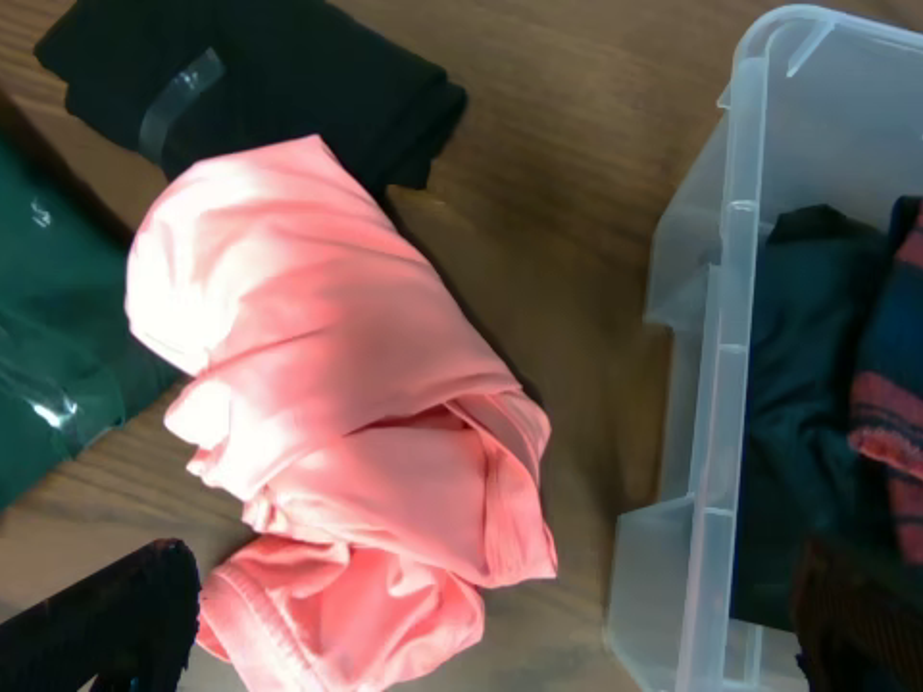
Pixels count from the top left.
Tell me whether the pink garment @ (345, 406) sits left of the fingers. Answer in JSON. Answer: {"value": true}
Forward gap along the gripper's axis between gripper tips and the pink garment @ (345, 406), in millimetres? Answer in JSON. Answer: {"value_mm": 139}
